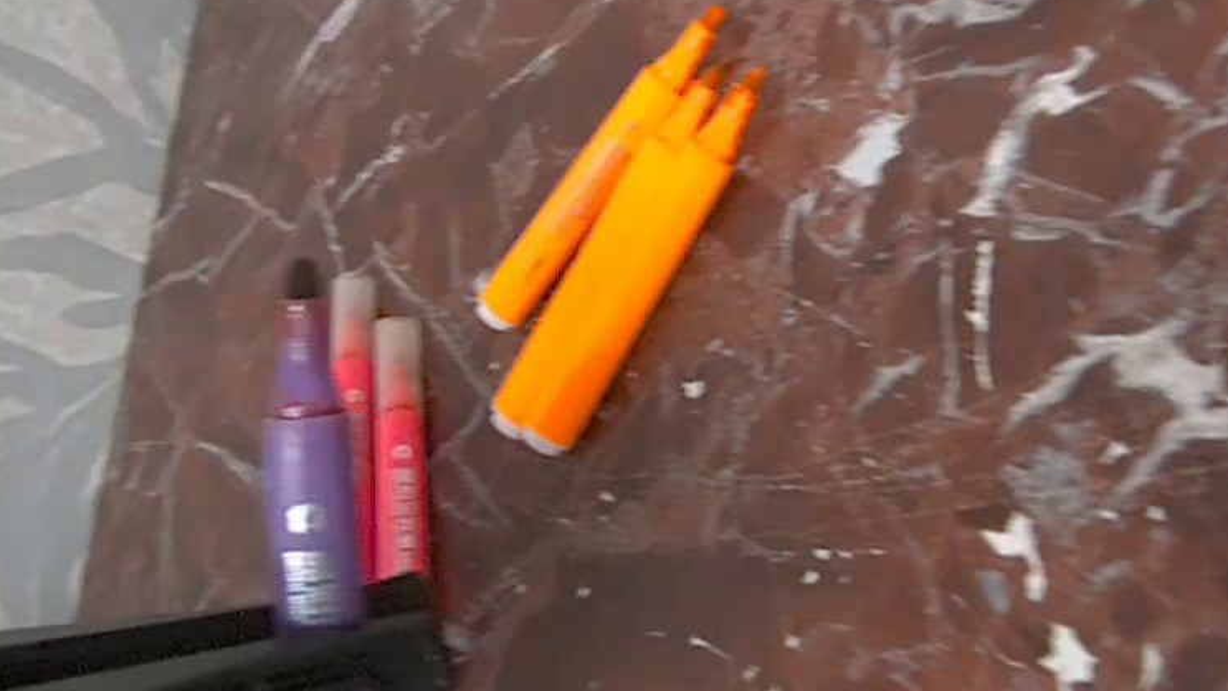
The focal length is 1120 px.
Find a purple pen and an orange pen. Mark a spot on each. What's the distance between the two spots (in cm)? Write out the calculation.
Purple pen: pixel (313, 428), depth ≈ 19.7 cm
Orange pen: pixel (533, 263), depth ≈ 35.7 cm
Gap in the image plane ≈ 3.1 cm
Depth gap = 35.7 - 19.7 = 16.0 cm
Total distance = √(gap in the image plane² + depth gap²) = √(3.1² + 16.0²) = 16.3 cm
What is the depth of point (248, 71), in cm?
62.2
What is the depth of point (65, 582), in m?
0.66
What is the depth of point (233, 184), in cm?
59.5
